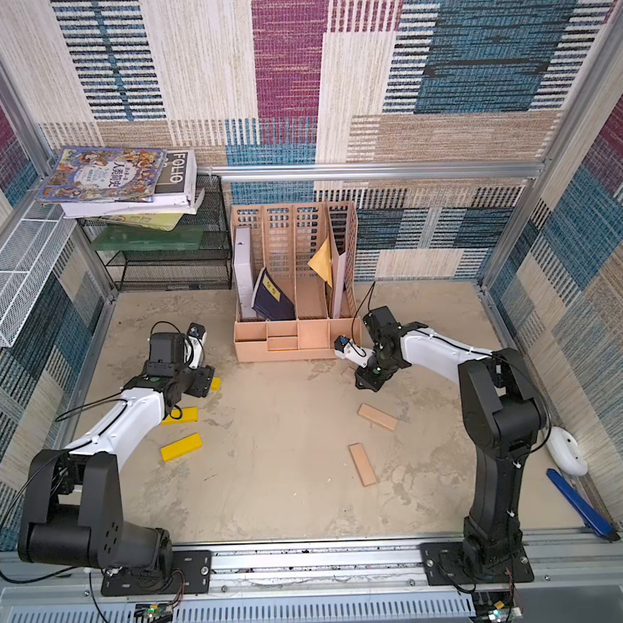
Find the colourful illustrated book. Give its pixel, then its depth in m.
(89, 179), 0.819 m
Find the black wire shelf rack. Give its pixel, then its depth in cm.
(193, 249), 95.9 cm
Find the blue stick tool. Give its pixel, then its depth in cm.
(568, 495), 83.9 cm
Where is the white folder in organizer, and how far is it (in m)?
(243, 257), 1.002 m
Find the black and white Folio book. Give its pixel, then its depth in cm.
(176, 193), 80.6 cm
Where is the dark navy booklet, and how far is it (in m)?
(267, 292), 1.053 m
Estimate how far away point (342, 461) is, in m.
0.885
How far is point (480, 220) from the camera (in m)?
1.103
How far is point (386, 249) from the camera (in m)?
1.183
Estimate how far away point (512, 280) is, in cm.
114.0
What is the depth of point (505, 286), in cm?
117.7
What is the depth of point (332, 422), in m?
0.941
